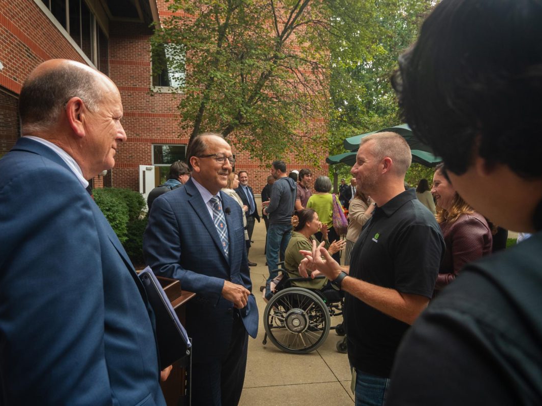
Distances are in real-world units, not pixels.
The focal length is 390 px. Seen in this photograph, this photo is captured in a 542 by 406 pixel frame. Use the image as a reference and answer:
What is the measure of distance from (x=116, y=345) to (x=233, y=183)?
631cm

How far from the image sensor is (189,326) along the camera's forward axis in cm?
256

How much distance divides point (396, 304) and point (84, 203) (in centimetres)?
153

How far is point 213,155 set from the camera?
2.81 metres

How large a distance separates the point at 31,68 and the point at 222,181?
25.0 feet

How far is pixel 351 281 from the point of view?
2.08 m

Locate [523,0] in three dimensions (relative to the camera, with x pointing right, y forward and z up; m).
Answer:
(0.37, 0.56, 0.29)

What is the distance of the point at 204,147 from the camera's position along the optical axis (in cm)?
283

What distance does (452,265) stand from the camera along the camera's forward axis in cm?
298

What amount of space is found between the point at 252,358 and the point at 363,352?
2.79 m

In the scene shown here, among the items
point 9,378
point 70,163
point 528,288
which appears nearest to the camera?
point 528,288

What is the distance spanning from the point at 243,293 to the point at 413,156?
22.2 ft

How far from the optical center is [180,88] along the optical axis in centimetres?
1070

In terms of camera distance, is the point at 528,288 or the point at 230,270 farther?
the point at 230,270

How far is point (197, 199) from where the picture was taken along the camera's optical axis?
106 inches

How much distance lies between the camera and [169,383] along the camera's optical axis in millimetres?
2022

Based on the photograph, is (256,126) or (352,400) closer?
(352,400)

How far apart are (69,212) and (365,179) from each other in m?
1.76

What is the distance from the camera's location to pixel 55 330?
1.07 m

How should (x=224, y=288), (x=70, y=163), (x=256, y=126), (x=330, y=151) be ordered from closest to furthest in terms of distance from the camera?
(x=70, y=163)
(x=224, y=288)
(x=256, y=126)
(x=330, y=151)

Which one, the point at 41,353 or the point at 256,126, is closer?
the point at 41,353

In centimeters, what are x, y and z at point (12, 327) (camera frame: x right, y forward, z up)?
(-69, 103, -33)

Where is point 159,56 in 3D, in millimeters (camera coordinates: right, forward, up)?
(-3454, 11980, 4565)
